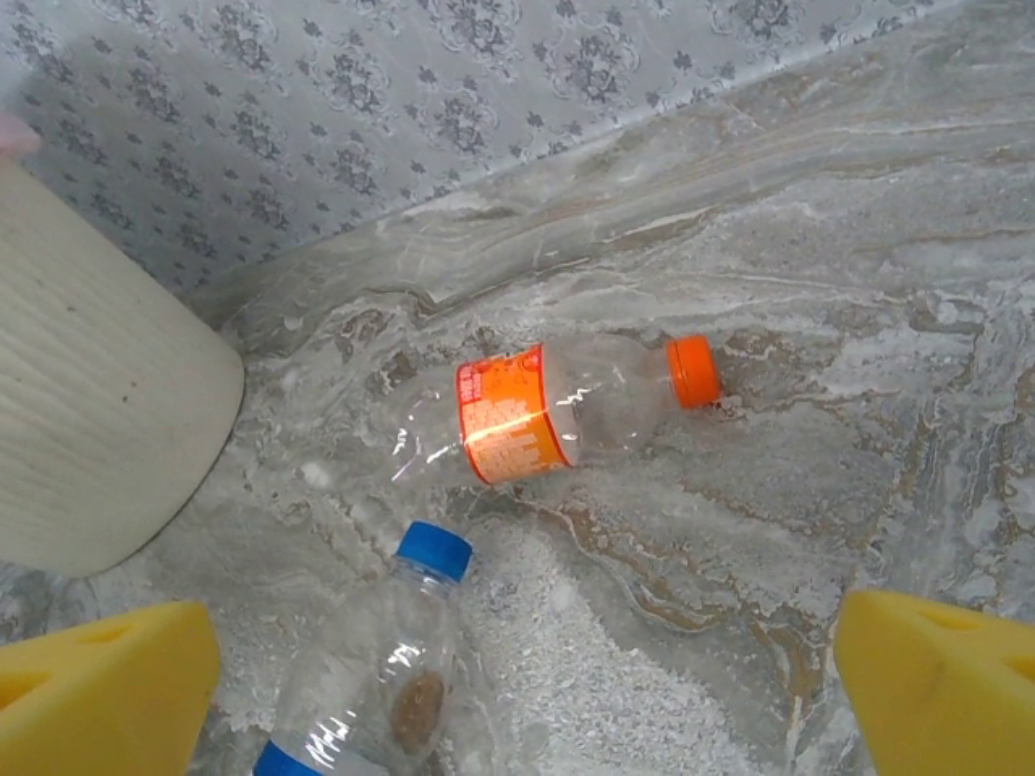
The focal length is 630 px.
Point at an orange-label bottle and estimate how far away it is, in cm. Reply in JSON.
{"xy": [508, 435], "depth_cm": 27.3}
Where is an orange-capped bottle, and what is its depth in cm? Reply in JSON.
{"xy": [566, 403], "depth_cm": 26.7}
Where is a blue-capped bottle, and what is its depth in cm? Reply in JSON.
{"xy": [364, 694], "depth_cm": 24.3}
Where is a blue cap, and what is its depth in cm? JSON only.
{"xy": [429, 545], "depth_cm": 26.2}
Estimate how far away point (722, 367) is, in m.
0.29
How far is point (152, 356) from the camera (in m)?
0.43
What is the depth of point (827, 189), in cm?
32.0
